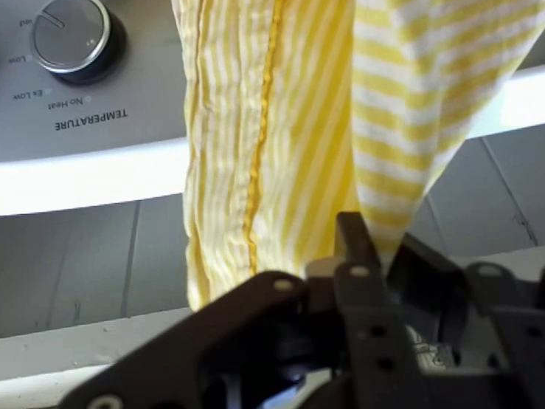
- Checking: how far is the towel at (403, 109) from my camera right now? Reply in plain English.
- It's 15.1 cm away.
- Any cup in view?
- No
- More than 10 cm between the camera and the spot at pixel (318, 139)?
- Yes
